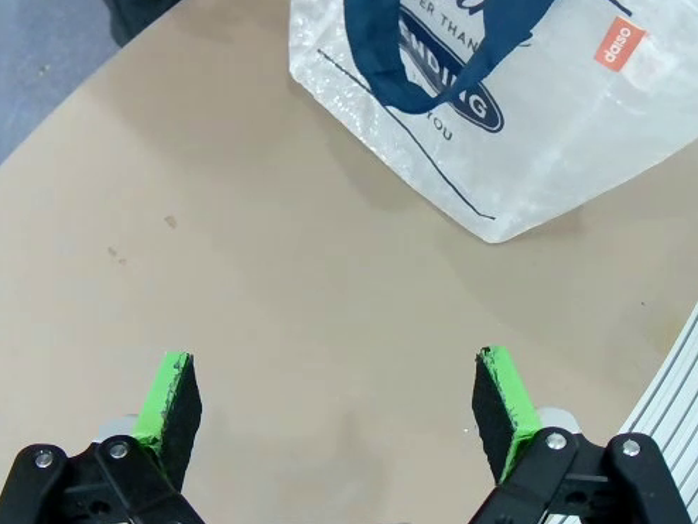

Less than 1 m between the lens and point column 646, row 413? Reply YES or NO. YES.
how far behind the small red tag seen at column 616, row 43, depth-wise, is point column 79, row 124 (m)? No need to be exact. My estimate is 0.23 m.
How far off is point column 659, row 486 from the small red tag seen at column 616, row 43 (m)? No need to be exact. Around 0.20 m.
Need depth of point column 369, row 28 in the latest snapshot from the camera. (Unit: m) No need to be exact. Looks like 0.31 m.
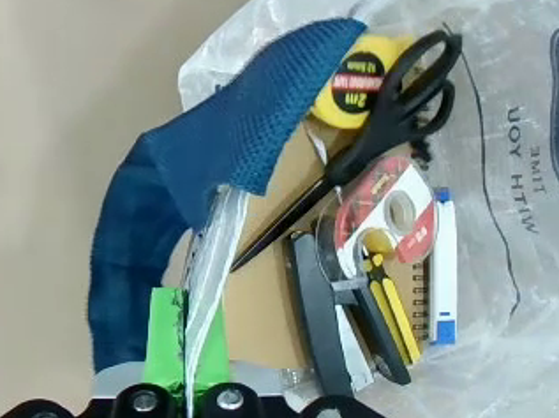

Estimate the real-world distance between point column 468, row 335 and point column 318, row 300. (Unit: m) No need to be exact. Roughly 0.10 m in a straight line.
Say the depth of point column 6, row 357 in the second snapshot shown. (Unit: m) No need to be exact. 0.35 m, roughly.
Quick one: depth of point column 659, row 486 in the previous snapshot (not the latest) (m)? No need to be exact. I'd say 0.08 m.
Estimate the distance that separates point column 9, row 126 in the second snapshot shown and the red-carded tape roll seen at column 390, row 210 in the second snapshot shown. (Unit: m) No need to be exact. Somewhere around 0.23 m.
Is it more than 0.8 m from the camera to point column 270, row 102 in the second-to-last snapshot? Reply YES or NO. NO.
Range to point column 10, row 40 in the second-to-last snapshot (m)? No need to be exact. The camera is 1.32 m from point column 10, row 40 in the second-to-last snapshot.
